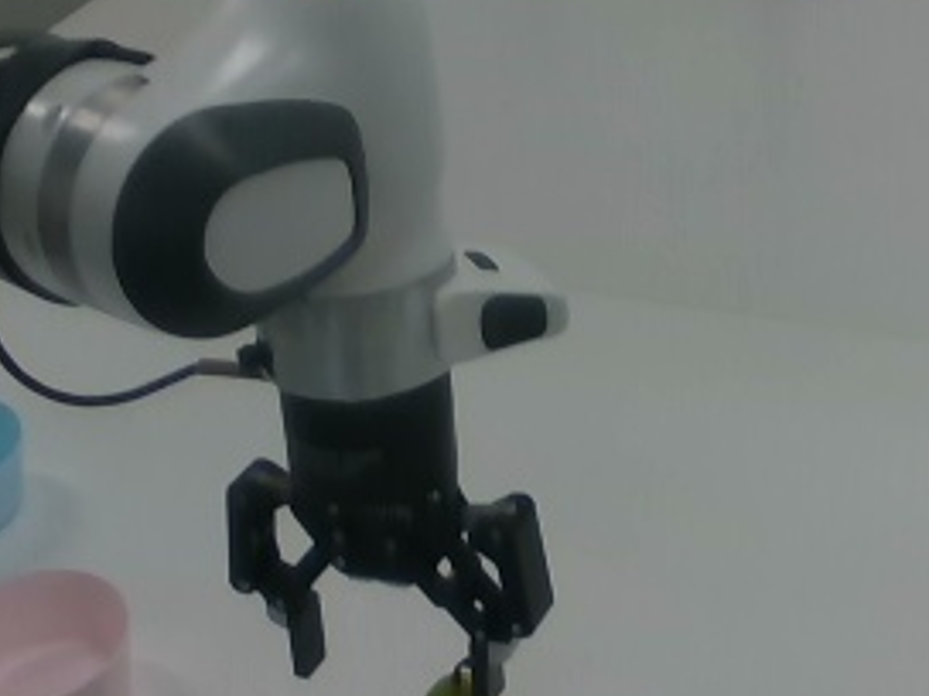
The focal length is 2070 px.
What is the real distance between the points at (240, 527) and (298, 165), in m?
0.237
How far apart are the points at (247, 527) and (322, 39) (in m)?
0.256
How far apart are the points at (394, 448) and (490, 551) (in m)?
0.064
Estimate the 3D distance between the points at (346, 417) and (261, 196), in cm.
13.7
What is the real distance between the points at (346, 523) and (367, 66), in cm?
22.1
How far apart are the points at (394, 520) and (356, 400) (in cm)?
6.1
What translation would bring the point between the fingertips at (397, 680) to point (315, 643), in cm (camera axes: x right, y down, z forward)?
-3.9, -1.6, 1.4
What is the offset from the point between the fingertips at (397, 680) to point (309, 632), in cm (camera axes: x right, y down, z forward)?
-4.2, -2.1, 0.7
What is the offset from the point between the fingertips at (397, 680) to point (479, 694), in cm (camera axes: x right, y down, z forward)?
3.8, 0.2, -3.1
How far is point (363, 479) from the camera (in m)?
0.873
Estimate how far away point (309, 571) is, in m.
0.931
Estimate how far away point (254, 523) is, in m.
0.939
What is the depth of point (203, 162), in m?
0.739
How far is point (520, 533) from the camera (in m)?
0.896
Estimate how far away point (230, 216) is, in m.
0.747
